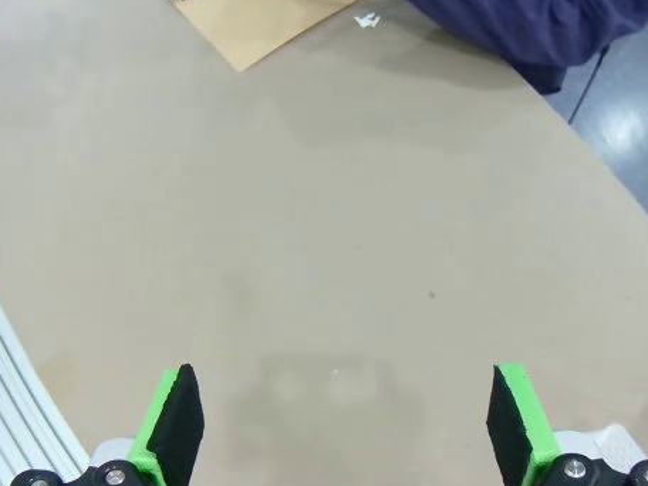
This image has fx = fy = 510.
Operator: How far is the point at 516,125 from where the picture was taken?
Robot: I'd estimate 0.518 meters.
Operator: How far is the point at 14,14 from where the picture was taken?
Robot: I'd estimate 0.549 meters.
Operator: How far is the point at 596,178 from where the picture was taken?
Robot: I'd estimate 0.505 meters.
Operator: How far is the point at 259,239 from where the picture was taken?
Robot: I'd estimate 0.473 meters.
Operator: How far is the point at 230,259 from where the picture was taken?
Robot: I'd estimate 0.467 meters.
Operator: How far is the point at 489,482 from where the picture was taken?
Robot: I'd estimate 0.415 meters.
